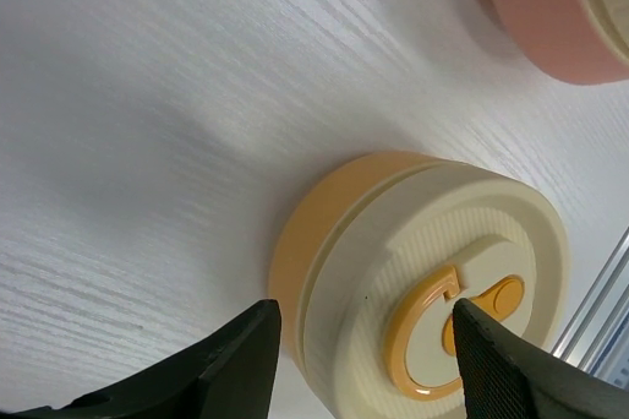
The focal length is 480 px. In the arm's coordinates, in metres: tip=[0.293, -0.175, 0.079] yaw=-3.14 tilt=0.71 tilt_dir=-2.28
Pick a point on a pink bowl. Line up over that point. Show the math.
Pink bowl: pixel (545, 14)
Where the gripper would land: (353, 304)
Error right in the image ≈ 0.091 m
Error up in the image ≈ 0.091 m
Image right, in the arm's axes = (cos(yaw), sin(yaw)) = (cos(-3.14), sin(-3.14)) = (-1.000, -0.002)
Image up, in the arm's axes = (-sin(yaw), cos(yaw)) = (0.002, -1.000)
Move = error right * image right + error up * image up = 0.091 * (-1.000, -0.002) + 0.091 * (0.002, -1.000) = (-0.091, -0.091) m
Target = tip + move = (0.293, -0.175) + (-0.091, -0.091) = (0.202, -0.266) m
Length of the move = sqrt((-0.091)^2 + (-0.091)^2) = 0.129 m
Lined up before moving (within 0.02 m)? 0.129 >= 0.02, so no
